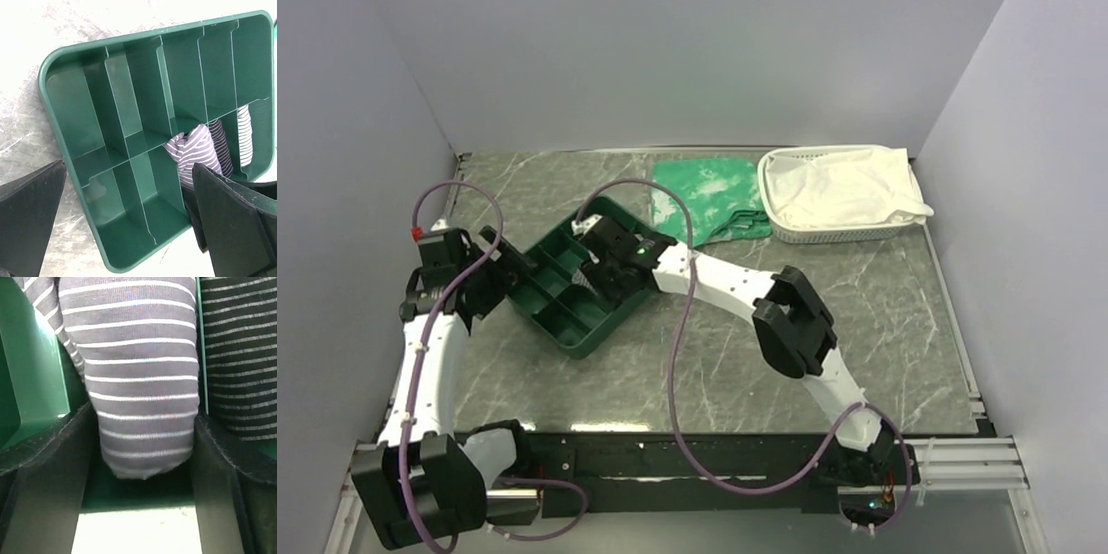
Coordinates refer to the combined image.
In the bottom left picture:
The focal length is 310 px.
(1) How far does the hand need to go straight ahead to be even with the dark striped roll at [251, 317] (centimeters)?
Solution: 2.4
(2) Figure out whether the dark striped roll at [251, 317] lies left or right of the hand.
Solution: right
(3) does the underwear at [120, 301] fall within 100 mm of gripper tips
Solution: Yep.
